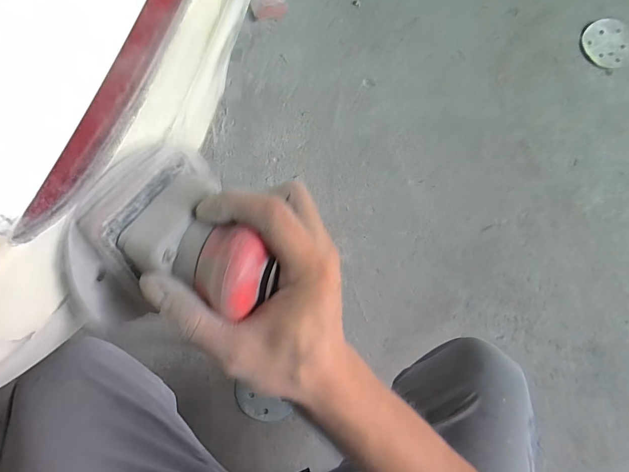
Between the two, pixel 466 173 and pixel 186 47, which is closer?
pixel 186 47

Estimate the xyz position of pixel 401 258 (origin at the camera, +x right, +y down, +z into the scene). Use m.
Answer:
(0.173, 0.044, 0.669)

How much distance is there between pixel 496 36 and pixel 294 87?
1.496 feet

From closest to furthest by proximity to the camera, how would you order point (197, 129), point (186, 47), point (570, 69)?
1. point (186, 47)
2. point (197, 129)
3. point (570, 69)

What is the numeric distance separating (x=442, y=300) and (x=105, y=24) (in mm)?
661

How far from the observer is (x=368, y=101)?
2.375 feet

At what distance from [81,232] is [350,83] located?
2.206 ft

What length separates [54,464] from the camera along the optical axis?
0.324 m

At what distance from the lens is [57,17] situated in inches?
5.12

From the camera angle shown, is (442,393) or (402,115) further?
(402,115)

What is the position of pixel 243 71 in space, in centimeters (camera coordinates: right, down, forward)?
(-14.8, -34.1, 72.0)

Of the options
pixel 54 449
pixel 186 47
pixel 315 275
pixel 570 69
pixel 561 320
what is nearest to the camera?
pixel 315 275

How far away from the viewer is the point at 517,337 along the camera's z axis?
0.659 meters

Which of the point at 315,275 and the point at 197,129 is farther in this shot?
the point at 197,129

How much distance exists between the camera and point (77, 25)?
0.452ft

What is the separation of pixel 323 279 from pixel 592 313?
28.99 inches

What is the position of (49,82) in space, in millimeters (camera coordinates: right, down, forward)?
(-102, -60, 134)

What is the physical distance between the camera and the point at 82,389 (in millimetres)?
369

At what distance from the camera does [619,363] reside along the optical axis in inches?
25.99

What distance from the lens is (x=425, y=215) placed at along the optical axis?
691 millimetres

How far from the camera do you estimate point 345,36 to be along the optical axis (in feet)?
2.427

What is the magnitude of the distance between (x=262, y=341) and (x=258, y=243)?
5.2cm

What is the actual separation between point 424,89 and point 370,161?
20.4 cm
